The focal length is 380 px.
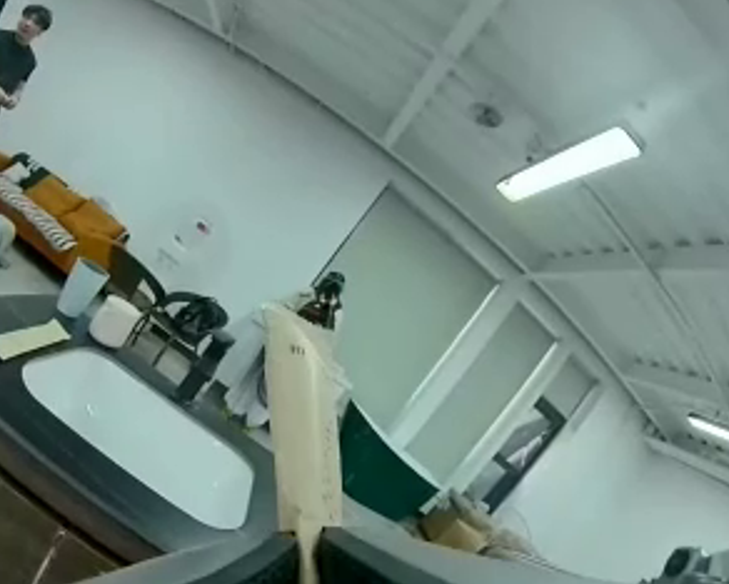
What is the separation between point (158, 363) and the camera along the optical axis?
2592mm

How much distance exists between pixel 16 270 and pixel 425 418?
3.748 meters

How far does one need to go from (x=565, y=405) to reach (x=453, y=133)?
10.405 feet

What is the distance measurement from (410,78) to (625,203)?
164.2 centimetres

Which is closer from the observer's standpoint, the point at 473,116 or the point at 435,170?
the point at 473,116

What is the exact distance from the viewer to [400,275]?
361.3cm

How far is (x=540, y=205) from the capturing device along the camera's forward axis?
2.947 m

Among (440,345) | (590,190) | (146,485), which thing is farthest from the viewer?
(440,345)

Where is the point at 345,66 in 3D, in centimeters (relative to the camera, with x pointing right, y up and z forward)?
(-10.3, 185.3, 294.7)

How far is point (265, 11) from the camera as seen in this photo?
9.067 ft

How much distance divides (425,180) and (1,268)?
134.39 inches

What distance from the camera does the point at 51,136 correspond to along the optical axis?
274.6 cm

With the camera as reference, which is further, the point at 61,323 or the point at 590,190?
the point at 590,190

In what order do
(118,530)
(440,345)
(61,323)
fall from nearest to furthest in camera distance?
(118,530)
(61,323)
(440,345)

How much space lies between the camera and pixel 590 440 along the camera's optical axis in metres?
3.986

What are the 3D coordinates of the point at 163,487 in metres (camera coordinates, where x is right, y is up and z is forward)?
(-0.293, -0.287, 0.457)

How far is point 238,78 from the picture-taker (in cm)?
317.6

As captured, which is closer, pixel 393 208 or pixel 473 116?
pixel 473 116

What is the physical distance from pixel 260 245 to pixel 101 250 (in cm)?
135.7

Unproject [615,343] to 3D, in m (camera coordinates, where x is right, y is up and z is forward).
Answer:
(2.713, -0.469, 3.797)

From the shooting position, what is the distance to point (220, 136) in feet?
10.321

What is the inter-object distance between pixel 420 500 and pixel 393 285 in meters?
1.974

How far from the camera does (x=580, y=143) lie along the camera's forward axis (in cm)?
178.1
